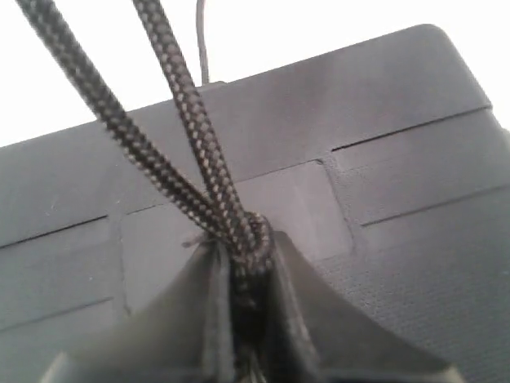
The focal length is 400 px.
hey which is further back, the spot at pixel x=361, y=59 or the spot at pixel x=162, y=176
Given the spot at pixel x=361, y=59 and the spot at pixel x=162, y=176, the farther one from the lens is the spot at pixel x=361, y=59.

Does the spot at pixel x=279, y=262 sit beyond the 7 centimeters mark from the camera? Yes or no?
Yes.

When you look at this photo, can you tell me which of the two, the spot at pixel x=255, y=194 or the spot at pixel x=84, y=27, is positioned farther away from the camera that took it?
Given the spot at pixel x=255, y=194 and the spot at pixel x=84, y=27, the farther one from the lens is the spot at pixel x=84, y=27.

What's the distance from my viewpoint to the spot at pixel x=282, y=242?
Looking through the camera, the spot at pixel x=282, y=242 is about 10.8 centimeters away.

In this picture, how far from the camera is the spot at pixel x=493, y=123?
The spot at pixel x=493, y=123 has a depth from the camera of 15.4 centimeters.

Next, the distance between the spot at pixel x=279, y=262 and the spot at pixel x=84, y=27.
The segment joining the spot at pixel x=279, y=262 and the spot at pixel x=84, y=27 has a length of 31.6 centimeters.

